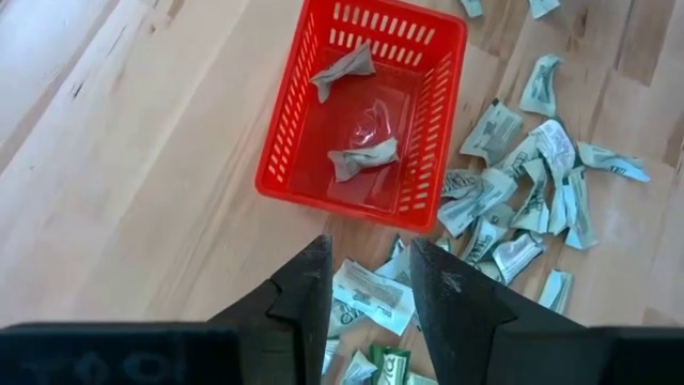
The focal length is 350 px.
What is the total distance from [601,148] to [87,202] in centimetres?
41.4

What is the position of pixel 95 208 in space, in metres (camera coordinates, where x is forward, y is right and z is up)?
(0.247, -0.180, -0.009)

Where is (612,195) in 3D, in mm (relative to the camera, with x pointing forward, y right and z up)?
(298, 234, 1)

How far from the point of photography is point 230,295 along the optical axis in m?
0.250

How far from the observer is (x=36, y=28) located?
0.860 feet

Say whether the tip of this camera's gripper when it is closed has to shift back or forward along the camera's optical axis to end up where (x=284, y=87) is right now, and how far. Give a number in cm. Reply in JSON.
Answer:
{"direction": "forward", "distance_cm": 10.8}

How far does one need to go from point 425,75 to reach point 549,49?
0.130 m

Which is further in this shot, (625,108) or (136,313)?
(625,108)

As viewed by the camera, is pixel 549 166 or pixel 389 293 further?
pixel 549 166

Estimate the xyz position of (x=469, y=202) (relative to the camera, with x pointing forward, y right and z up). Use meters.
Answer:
(0.268, 0.097, -0.005)

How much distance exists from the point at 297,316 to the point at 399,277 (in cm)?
19.3

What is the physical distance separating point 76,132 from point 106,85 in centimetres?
4.2

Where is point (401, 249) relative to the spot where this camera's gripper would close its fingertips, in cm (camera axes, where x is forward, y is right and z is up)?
(14.7, 3.2, -2.1)

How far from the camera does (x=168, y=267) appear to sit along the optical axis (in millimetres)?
247

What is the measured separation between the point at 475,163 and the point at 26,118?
34.5cm

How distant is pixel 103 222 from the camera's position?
246mm

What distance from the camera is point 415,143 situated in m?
0.269

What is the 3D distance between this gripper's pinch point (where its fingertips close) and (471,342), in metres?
0.044

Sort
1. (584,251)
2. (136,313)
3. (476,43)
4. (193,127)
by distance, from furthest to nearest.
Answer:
(476,43) > (584,251) > (193,127) > (136,313)

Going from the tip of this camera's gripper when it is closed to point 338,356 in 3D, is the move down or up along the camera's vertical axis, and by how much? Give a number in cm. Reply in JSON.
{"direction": "down", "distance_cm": 9.8}

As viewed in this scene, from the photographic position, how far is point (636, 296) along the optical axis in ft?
0.937

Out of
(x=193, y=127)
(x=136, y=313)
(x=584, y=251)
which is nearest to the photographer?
(x=136, y=313)

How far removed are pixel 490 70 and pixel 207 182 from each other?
256 millimetres

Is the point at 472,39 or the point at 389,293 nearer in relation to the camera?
the point at 389,293

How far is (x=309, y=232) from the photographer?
0.864 feet

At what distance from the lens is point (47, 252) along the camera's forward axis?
0.239 m

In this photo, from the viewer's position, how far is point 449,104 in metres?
0.232
